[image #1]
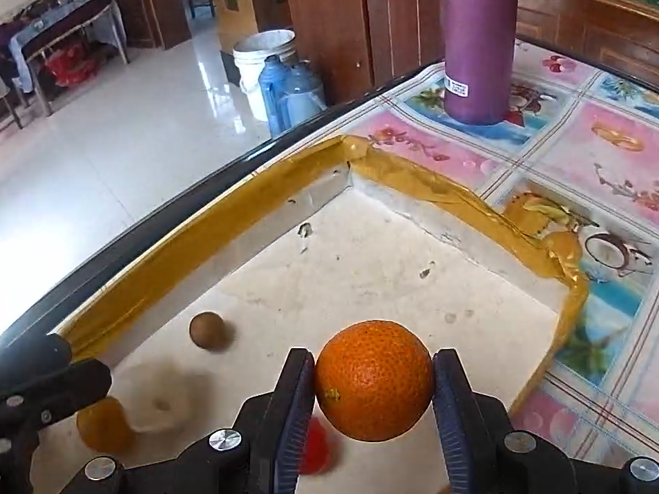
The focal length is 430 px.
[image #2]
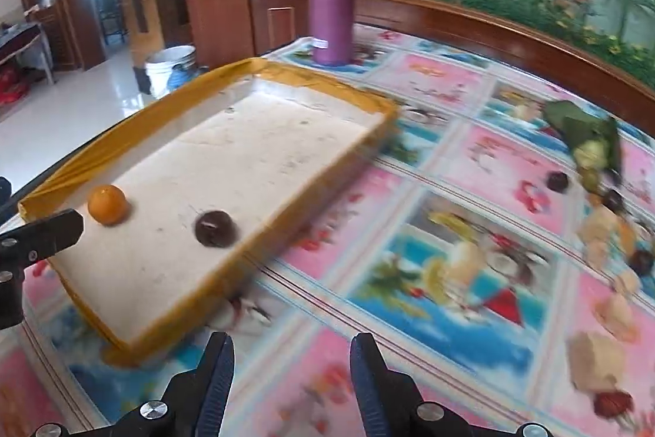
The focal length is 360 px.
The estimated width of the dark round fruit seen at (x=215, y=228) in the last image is 3.0 cm.
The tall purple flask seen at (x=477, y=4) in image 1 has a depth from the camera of 29.2 cm.
